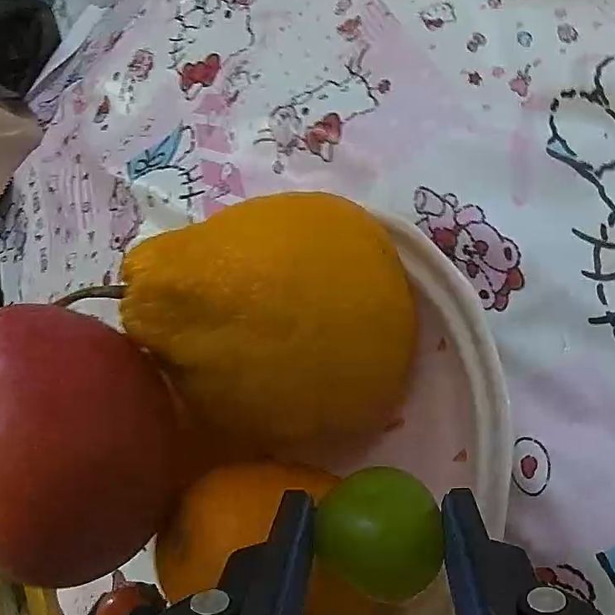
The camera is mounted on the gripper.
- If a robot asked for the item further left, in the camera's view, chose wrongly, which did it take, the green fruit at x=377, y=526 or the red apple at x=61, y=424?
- the green fruit
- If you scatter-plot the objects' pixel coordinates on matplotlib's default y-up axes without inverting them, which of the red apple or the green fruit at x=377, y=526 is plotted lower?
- the red apple
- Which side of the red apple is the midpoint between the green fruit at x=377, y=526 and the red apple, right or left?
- right
